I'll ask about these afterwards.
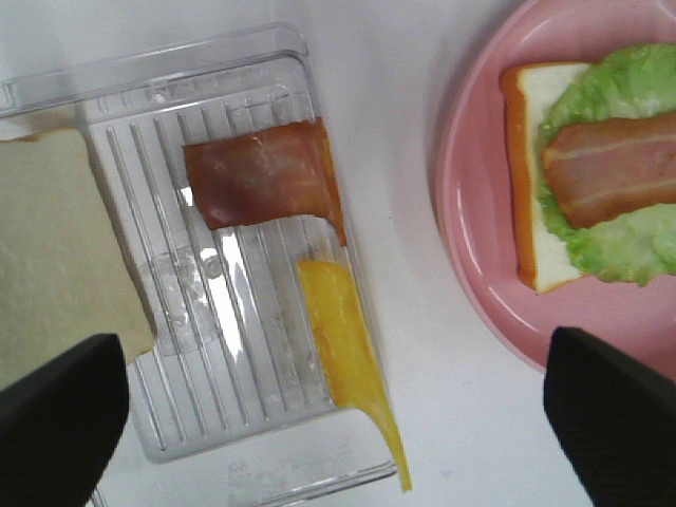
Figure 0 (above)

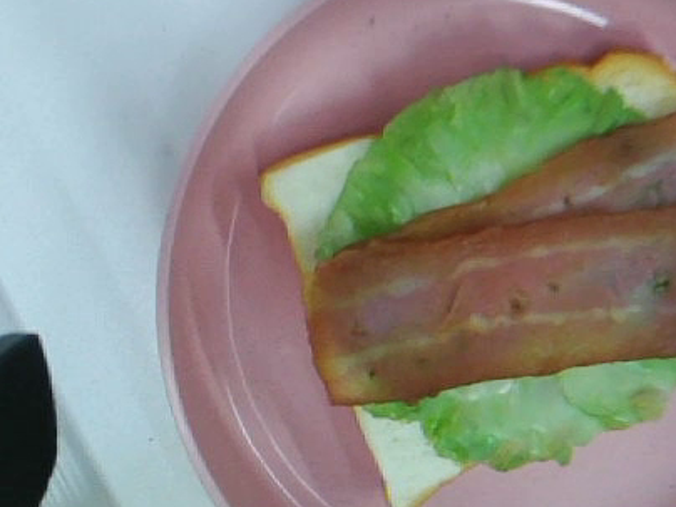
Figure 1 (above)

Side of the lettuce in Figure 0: right.
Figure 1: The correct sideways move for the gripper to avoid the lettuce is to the left.
